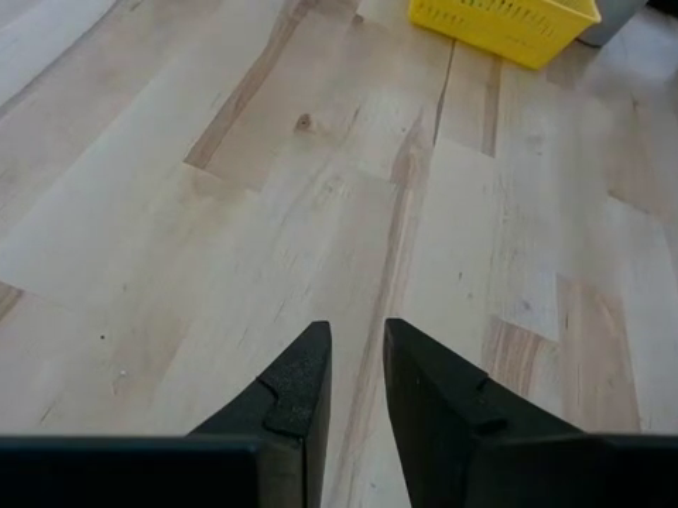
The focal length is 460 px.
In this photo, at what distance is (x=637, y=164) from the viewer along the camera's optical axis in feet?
1.217

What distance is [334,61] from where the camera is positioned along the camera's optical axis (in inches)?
12.82

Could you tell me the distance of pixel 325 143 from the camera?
10.85 inches

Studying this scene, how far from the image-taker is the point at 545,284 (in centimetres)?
26.6

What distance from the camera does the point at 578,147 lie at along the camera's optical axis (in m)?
0.359

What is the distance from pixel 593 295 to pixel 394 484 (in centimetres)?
17.1

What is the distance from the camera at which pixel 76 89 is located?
9.47 inches

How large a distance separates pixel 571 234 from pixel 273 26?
24.9cm

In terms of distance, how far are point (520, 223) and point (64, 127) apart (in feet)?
0.864

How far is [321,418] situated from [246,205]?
172mm

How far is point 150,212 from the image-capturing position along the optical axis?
0.213 meters

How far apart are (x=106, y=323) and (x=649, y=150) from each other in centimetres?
42.4

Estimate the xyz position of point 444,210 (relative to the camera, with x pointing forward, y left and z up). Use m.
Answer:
(0.274, -0.062, 0.025)

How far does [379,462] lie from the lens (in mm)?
182

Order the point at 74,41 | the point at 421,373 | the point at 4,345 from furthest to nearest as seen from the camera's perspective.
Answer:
the point at 74,41
the point at 4,345
the point at 421,373

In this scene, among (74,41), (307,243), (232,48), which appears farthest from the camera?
(232,48)

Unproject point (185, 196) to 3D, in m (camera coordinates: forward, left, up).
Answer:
(0.223, 0.076, 0.028)

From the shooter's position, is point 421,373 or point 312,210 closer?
point 421,373

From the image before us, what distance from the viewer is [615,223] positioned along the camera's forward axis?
0.318 meters

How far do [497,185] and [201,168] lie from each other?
18.7 cm

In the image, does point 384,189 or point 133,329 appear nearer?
point 133,329

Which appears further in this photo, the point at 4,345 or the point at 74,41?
the point at 74,41

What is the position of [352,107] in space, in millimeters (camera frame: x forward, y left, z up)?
(302, -8, 96)
